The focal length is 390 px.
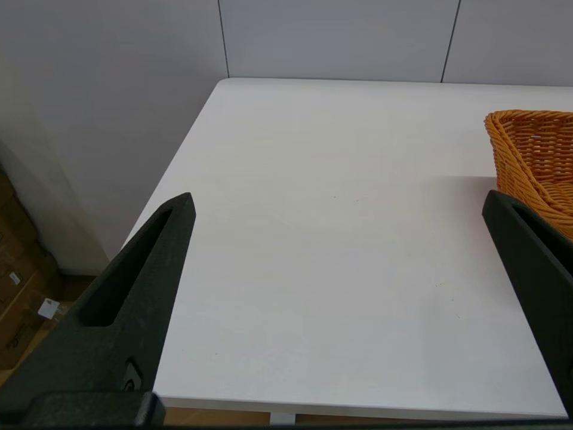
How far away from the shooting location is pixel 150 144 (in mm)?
863

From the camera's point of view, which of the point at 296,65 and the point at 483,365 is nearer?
the point at 483,365

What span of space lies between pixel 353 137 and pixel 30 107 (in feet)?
2.270

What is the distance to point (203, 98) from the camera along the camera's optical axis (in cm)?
78.0

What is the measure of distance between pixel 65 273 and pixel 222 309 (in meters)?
1.090

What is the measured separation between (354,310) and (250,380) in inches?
4.17

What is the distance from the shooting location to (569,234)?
32.0 centimetres

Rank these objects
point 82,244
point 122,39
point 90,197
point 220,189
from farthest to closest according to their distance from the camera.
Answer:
point 82,244
point 90,197
point 122,39
point 220,189

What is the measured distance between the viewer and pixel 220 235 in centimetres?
41.6

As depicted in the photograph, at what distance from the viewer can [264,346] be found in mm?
314

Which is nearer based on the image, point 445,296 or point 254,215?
point 445,296

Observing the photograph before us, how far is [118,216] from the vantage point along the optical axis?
1.022m

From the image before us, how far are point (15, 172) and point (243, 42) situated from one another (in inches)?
26.09

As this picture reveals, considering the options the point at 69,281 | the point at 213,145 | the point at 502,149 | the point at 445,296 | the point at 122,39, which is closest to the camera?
the point at 445,296

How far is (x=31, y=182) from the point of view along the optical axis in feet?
3.219

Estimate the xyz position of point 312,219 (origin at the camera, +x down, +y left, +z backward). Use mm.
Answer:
(5, -30, -430)

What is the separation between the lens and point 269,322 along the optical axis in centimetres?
33.1

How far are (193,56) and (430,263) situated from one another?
0.581m

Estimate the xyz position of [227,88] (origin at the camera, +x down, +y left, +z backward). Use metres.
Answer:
(-0.230, 0.106, -0.710)

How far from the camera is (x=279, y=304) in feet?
1.130

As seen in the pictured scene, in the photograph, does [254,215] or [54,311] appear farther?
[54,311]

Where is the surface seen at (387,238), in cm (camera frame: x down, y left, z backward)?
(2.5, -10.8, -40.3)

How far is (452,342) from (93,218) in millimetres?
972
